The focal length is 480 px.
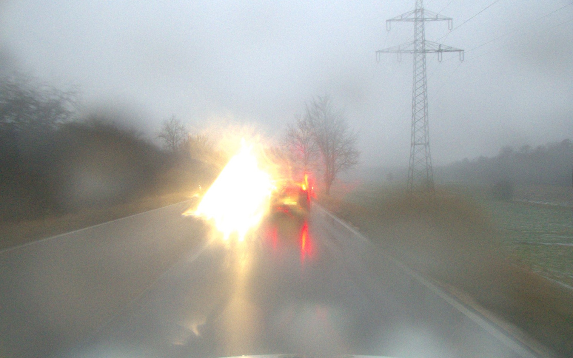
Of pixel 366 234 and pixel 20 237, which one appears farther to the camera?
pixel 366 234

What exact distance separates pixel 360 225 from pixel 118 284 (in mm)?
10065

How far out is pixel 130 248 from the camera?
33.3 feet

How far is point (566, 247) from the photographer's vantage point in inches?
1289

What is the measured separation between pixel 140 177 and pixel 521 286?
3206 cm

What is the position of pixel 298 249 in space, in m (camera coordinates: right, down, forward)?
(0.30, 2.73, 18.70)

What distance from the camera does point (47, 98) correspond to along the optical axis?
22.7 m

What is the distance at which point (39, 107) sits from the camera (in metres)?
22.1

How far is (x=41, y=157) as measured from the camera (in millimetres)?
21063

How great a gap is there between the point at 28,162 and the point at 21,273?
14004mm

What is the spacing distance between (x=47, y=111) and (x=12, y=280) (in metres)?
17.2

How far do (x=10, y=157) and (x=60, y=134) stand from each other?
448 centimetres

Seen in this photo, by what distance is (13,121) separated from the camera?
68.1 feet

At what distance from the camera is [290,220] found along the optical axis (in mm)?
18673

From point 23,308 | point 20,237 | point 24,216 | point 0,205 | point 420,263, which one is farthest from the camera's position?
point 24,216

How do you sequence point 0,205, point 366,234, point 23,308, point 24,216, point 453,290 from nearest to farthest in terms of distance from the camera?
point 23,308, point 453,290, point 366,234, point 0,205, point 24,216

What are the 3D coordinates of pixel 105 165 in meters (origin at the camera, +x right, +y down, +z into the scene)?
(-10.88, -0.61, 28.28)

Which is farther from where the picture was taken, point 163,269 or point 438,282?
point 163,269

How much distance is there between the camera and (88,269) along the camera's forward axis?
7792 millimetres

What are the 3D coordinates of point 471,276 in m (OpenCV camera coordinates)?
(2.78, 1.47, 7.44)

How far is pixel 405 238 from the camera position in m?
12.1

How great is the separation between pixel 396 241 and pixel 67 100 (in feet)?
59.8

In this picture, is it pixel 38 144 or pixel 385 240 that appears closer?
pixel 385 240
